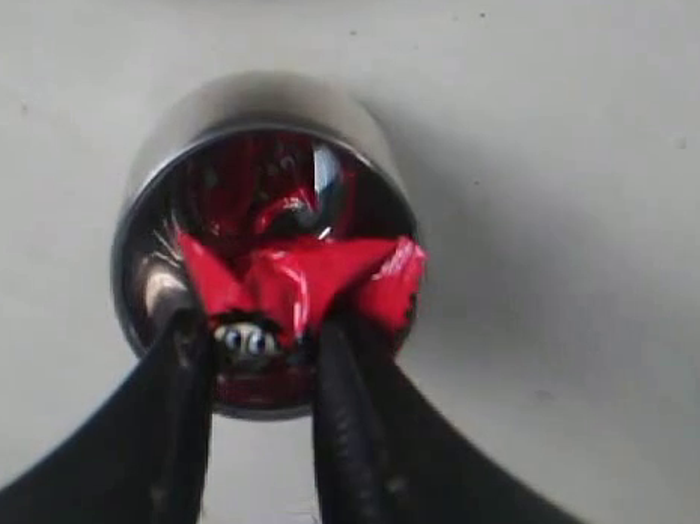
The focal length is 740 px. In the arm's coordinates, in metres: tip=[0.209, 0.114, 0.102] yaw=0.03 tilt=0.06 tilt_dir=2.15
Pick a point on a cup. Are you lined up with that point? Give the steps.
Cup: pixel (246, 106)
Spot straight below the gripper: (275, 162)
Gap right in the image ≈ -0.006 m
Gap up in the image ≈ 0.032 m
Image right, in the arm's axes = (cos(yaw), sin(yaw)) = (cos(0.03), sin(0.03)) = (1.000, 0.030)
Image up, in the arm's axes = (-sin(yaw), cos(yaw)) = (-0.030, 1.000)
Move = gap right * image right + gap up * image up = -0.006 * (1.000, 0.030) + 0.032 * (-0.030, 1.000) = (-0.007, 0.032) m
New position = tip + move = (0.209, 0.114) + (-0.007, 0.032) = (0.202, 0.146) m
Distance to move = sqrt((-0.007)^2 + 0.032^2) = 0.033 m
Lined up (within 0.02 m)? 0.033 >= 0.02, so no
